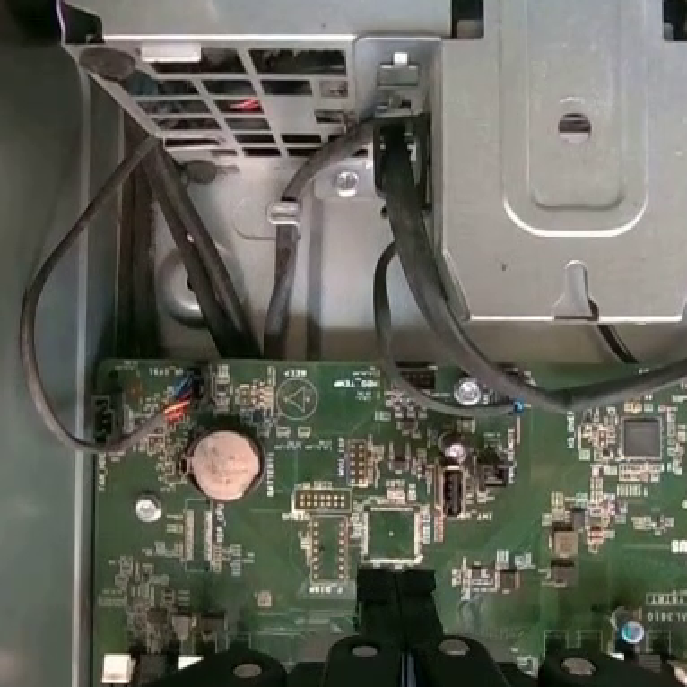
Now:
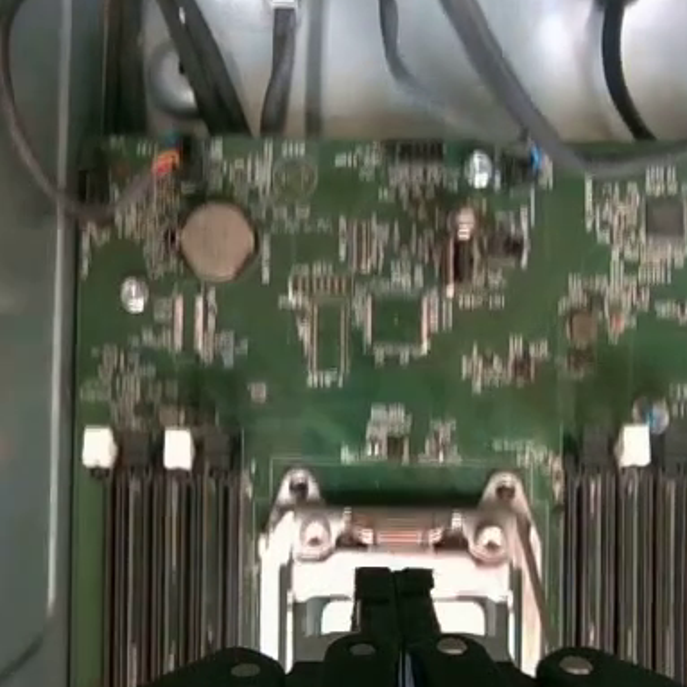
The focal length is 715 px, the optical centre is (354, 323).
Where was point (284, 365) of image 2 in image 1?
[287, 574]
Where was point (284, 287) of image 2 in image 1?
[287, 502]
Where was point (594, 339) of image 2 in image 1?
[575, 552]
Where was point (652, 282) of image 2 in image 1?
[629, 497]
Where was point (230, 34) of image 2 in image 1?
[234, 241]
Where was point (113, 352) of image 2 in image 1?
[129, 562]
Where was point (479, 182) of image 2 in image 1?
[469, 405]
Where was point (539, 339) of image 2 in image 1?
[523, 552]
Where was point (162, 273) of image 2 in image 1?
[174, 487]
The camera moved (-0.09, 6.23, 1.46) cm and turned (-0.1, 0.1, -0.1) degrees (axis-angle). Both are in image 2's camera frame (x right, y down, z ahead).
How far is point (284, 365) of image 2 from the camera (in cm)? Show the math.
Match in image 1: (287, 574)
Lens distortion: small
Corrected for the turn = (287, 574) rotated by (0.1, -0.1, 0.1) degrees = (285, 573)
Disparity in y = 573 − 365 = 208 px
Pixels from centre = 573 − 323 = 250 px
Depth = (focal length × move down − pixels from centre × move ahead) ÷ disparity = (715 × 6.23 − 250 × 1.46) ÷ 208 = (4454.45 − 365) ÷ 208 = 4089.45 ÷ 208 = 19.7 cm
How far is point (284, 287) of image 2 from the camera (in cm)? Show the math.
Match in image 1: (287, 502)
Lens distortion: small
Corrected for the turn = (287, 502) rotated by (0.1, -0.1, 0.1) degrees = (285, 501)
Disparity in y = 501 − 287 = 214 px
Pixels from centre = 501 − 323 = 178 px
Depth = (focal length × move down − pixels from centre × move ahead) ÷ disparity = (715 × 6.23 − 178 × 1.46) ÷ 214 = (4454.45 − 259.88) ÷ 214 = 4194.57 ÷ 214 = 19.6 cm
